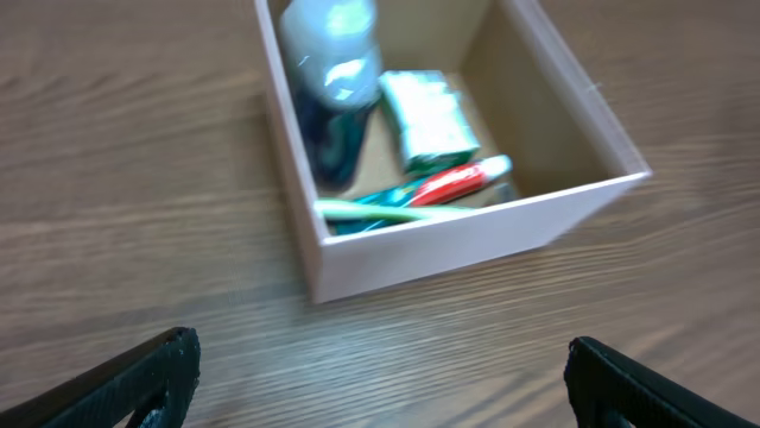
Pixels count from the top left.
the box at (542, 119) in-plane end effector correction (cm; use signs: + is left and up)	(-11.8, 1.2)
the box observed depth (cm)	28.0
